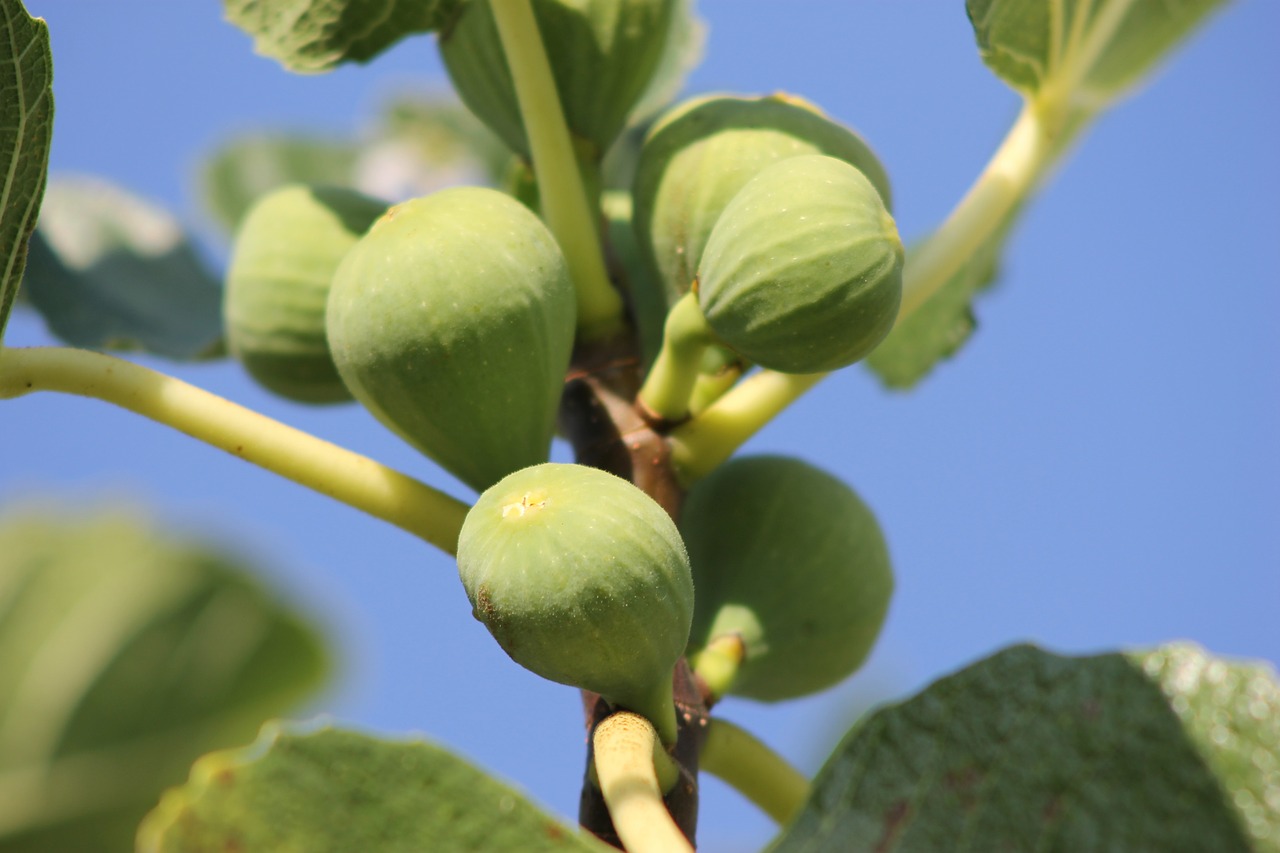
What's the camera depth reading for the green stem located at (x=915, y=291)? In inches, please. Round it. Digits only. 14
Give the depth of the unripe fig located at (x=458, y=328) relative to the camera. In inches, please. Round it. Digits only. 12
What's the depth of the fig stalk located at (x=676, y=363) in this frame? In inches, please. Round it. Digits only. 13
Which one is closer to the lens, the surface at (x=3, y=222) or the blurred leaf located at (x=119, y=276), in this image? surface at (x=3, y=222)
What's the depth of the surface at (x=1037, y=141) in this frame? In inches, please. Round it. Digits only. 15
Looking at this photo, what's the depth of the surface at (x=950, y=332)? In inches, please. Round it. Digits only. 17
what depth is the surface at (x=756, y=309) at
In inches, please. Round it. Digits only. 12
